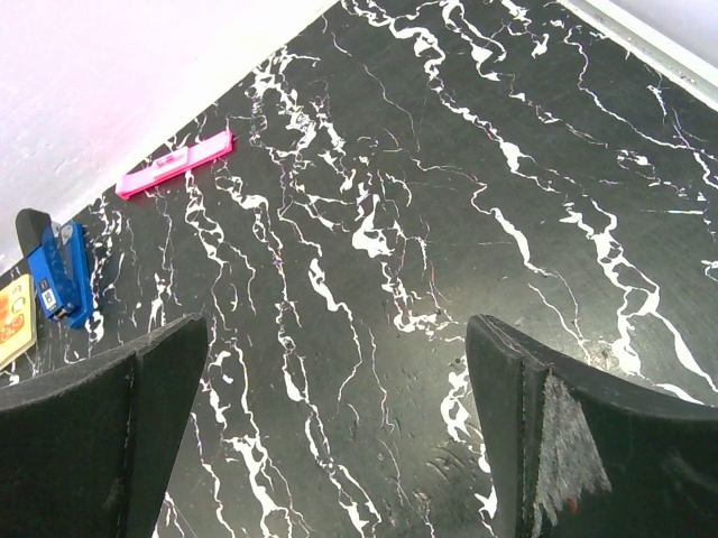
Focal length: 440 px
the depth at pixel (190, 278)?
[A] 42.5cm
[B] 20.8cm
A
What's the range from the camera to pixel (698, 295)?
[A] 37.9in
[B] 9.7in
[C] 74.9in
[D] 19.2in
B
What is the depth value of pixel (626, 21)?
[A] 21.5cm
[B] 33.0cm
B
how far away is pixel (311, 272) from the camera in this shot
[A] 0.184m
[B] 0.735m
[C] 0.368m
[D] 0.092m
C
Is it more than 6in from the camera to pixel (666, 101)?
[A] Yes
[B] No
A
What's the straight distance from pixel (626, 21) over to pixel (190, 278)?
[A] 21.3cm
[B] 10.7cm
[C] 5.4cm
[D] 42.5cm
D
